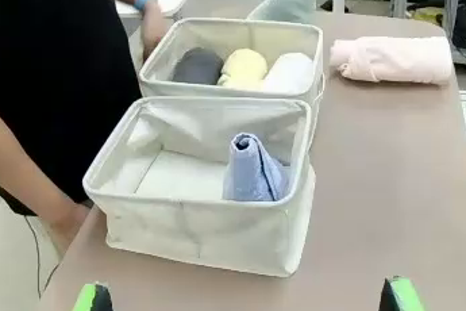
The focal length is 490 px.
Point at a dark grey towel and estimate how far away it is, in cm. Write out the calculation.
Position in the image: (199, 66)
Edge pixels: (177, 63), (222, 68)
Span in the image = √((222 - 177)² + (68 - 63)²) = 45 px
Actual span ≈ 8.7 cm
Distance from the camera = focal length × actual span / span in the image = 490 × 8.7 / 45 = 94.7 cm
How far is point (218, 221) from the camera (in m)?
0.588
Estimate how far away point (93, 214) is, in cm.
73.9
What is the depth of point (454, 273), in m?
0.611
